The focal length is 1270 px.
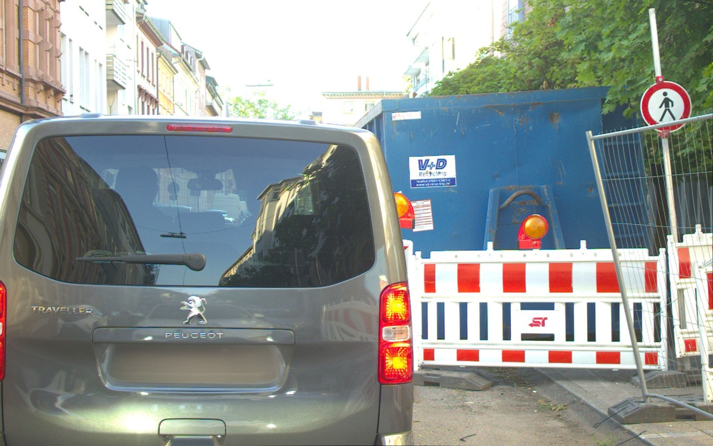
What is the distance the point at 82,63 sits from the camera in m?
41.9

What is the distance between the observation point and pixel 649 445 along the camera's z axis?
8.05 m

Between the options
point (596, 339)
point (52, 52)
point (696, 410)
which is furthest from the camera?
point (52, 52)

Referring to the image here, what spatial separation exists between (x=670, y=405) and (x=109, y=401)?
16.0 ft

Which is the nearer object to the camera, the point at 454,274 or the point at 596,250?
the point at 454,274

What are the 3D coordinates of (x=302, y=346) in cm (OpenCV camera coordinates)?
(-20, 49, 496)

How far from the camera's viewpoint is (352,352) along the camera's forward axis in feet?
16.6

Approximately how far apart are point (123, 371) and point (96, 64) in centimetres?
4086

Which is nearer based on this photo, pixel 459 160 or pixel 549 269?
pixel 549 269

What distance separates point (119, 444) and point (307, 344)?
81 cm

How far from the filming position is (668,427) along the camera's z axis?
27.8ft

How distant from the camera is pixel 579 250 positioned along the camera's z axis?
12.3 meters

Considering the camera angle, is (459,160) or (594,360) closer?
(594,360)

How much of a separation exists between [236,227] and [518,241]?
757 centimetres

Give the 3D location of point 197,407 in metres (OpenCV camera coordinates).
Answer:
(-0.61, 0.73, 4.94)

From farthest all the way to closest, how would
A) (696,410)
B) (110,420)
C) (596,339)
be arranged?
(596,339) > (696,410) > (110,420)

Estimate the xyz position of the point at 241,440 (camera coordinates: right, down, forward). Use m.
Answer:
(-0.44, 0.86, 4.97)

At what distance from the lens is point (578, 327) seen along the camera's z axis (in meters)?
12.4

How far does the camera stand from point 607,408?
9.63 meters

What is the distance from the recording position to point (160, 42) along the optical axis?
220 ft

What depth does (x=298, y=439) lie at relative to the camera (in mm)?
4972

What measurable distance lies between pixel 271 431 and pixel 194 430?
0.30 metres

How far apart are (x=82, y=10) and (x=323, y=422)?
38.4 m
